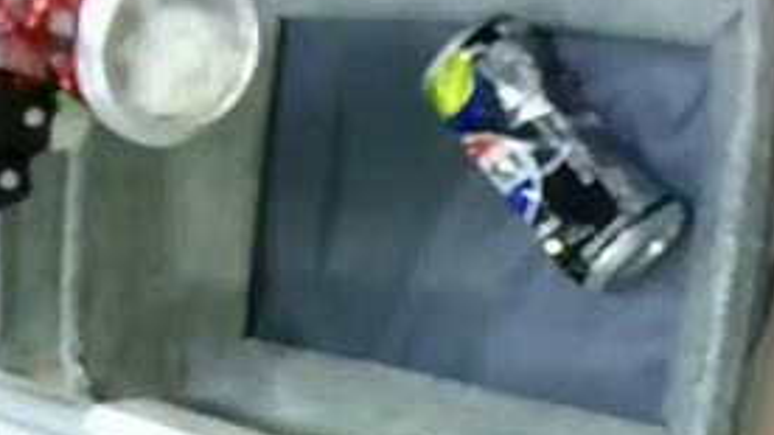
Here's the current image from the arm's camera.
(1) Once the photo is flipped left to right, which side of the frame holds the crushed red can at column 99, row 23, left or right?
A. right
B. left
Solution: A.
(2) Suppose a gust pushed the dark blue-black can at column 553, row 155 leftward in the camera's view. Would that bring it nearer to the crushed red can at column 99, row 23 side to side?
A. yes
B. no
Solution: A.
